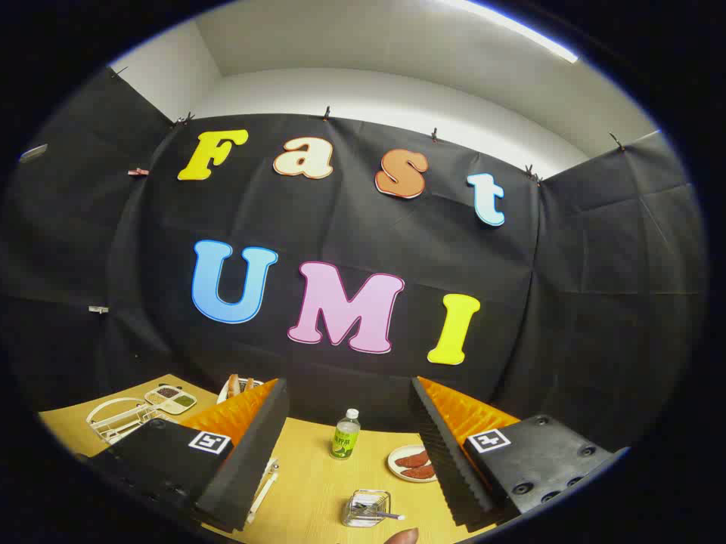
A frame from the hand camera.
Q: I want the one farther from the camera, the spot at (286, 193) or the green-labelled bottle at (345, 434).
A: My answer is the spot at (286, 193).
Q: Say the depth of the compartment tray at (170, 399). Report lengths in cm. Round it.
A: Depth: 50cm.
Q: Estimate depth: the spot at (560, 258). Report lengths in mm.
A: It's about 797mm away.
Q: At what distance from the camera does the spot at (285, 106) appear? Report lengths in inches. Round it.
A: It's about 36in away.
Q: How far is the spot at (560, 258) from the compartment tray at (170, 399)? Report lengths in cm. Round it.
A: Approximately 157cm.
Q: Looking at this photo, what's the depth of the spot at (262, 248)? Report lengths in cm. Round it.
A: The camera is 78cm from the spot at (262, 248).
